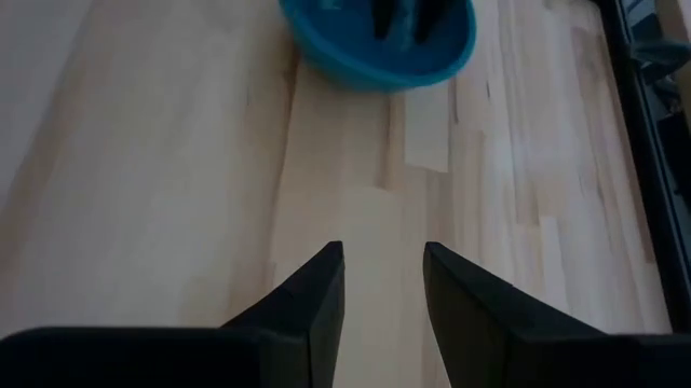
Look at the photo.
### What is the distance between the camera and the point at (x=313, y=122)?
26.0 cm

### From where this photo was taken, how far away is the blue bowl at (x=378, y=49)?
27.9 cm

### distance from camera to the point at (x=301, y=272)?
8.2 cm

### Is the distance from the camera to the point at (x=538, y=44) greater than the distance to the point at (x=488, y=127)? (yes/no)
Yes

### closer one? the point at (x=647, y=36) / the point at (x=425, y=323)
The point at (x=425, y=323)

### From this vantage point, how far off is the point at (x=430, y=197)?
27.6 cm

